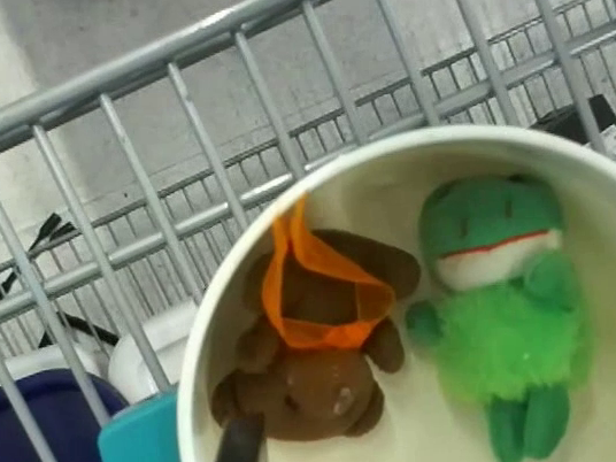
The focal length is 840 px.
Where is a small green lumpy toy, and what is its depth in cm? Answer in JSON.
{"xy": [502, 330], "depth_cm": 20.4}
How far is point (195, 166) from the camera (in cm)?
91.0
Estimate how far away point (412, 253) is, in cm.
21.3
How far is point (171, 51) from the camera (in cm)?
22.1
